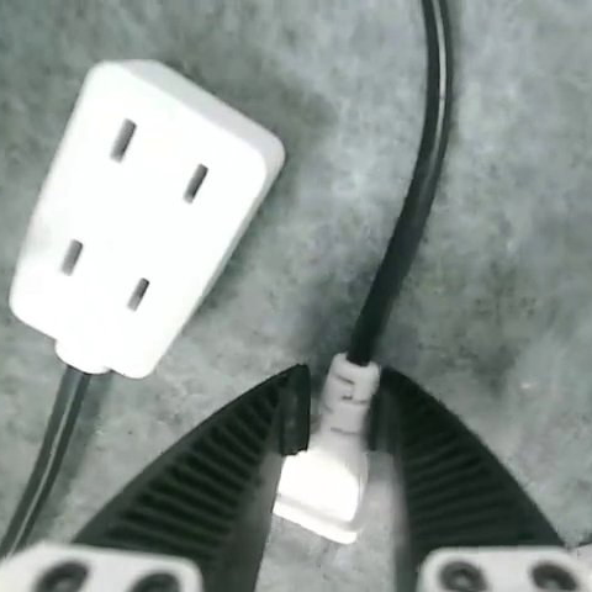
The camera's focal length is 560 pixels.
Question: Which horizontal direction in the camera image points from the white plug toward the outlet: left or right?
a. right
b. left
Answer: b

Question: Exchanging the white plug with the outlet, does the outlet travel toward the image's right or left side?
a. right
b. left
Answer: a

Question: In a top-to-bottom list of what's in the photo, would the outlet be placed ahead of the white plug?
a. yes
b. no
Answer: a

